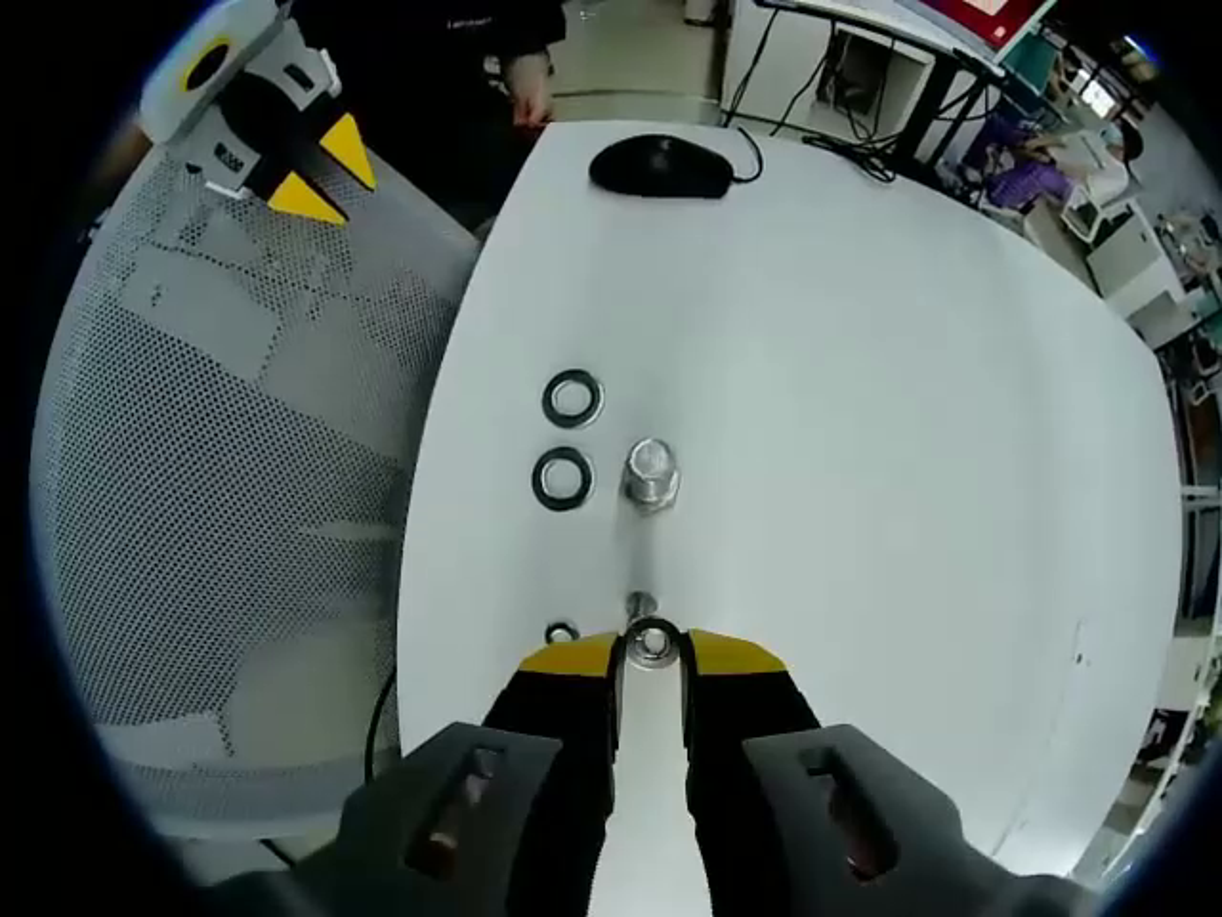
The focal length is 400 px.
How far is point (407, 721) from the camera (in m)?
0.188
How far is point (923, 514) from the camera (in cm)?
20.8
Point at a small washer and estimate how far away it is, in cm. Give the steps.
Position in the image: (575, 377)
Opposite edges: (543, 399), (602, 399)
Apparent size = 602 - 543 = 59 px
Physical size ≈ 3.5 cm
Depth = focal length × physical size / apparent size = 400 × 3.5 / 59 = 23.7 cm
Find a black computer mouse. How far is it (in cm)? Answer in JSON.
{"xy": [652, 163], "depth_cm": 24.5}
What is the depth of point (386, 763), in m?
0.191
